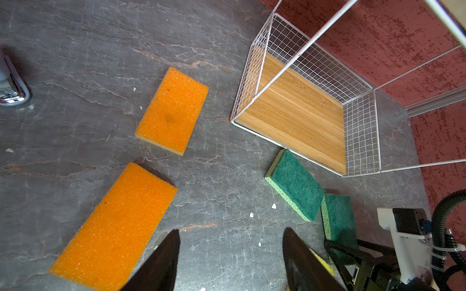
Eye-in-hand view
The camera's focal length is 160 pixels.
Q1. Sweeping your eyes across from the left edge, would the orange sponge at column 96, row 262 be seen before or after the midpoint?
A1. Before.

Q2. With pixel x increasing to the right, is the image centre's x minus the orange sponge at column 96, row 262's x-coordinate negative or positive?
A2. Positive.

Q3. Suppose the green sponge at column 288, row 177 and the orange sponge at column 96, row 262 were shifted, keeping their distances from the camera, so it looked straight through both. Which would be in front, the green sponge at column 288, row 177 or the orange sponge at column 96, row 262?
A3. The orange sponge.

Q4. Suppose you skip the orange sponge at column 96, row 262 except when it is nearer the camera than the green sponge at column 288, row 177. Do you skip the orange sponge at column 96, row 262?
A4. No.

